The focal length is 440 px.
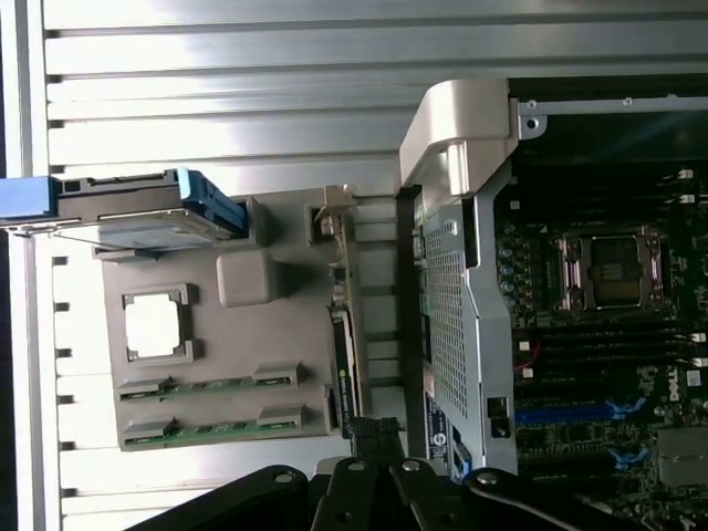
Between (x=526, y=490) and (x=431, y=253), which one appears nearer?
(x=526, y=490)

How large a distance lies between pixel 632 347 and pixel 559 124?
0.754 feet

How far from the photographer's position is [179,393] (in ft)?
1.163

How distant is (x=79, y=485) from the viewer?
370 mm

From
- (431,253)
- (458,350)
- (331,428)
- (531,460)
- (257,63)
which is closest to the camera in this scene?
(458,350)

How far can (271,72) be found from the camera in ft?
1.268

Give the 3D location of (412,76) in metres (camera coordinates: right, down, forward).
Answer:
(0.053, -0.174, 0.389)

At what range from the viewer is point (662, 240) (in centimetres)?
37.0

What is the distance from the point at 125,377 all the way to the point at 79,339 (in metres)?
0.055

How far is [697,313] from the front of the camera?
0.370 m

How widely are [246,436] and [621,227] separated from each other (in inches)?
14.32

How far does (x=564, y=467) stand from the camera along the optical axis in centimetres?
36.3

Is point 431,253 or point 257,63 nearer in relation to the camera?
point 431,253

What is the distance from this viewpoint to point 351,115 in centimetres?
38.7

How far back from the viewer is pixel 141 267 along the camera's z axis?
0.369 metres

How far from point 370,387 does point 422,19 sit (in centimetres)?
33.1

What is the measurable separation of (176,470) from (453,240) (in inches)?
12.19

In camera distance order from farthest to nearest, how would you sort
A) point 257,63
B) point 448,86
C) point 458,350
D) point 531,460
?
point 257,63
point 531,460
point 458,350
point 448,86

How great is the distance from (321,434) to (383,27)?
0.363m

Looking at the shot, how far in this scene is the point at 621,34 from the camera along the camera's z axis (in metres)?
0.390

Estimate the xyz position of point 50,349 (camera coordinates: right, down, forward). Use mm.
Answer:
(-262, 68, 373)

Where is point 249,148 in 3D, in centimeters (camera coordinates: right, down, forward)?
(-9.1, -10.8, 38.4)

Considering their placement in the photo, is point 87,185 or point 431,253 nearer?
point 87,185
